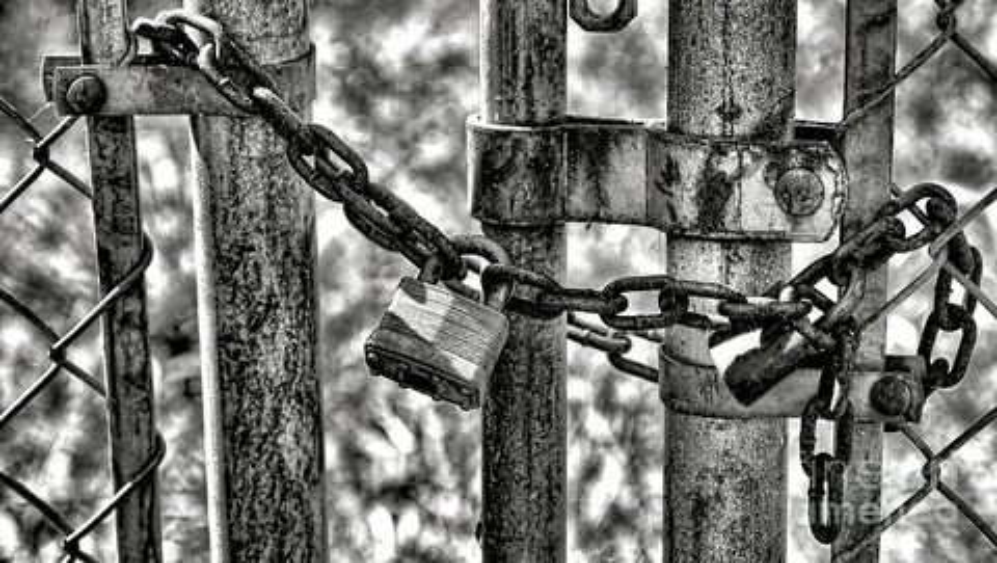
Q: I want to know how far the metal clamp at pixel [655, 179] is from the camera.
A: 113.0 cm.
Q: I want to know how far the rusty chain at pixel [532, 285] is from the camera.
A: 110.4 cm.
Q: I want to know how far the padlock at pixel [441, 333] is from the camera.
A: 110.3 cm.
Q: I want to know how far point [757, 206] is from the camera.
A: 110.7 cm.
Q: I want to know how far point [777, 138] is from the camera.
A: 112.0 cm.
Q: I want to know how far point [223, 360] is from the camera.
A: 117.5 cm.
